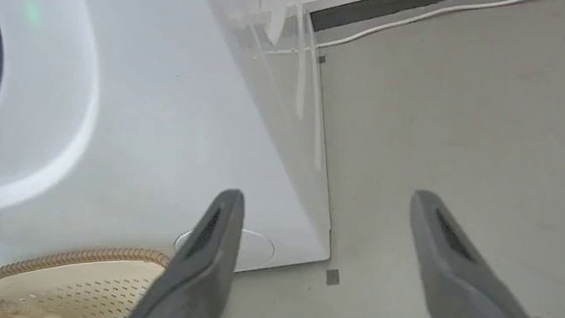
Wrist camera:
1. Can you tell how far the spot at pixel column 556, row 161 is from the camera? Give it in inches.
I'd estimate 21.1 inches.
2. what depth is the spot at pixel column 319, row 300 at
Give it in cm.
I'd estimate 51.4 centimetres.
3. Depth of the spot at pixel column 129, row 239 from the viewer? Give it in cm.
About 46.6 centimetres.
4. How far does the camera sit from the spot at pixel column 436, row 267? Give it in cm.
It's about 8.4 centimetres away.
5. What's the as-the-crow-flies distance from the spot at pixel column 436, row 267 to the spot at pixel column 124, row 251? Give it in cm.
Looks like 43.8 centimetres.
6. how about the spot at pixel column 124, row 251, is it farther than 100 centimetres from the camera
Nope.
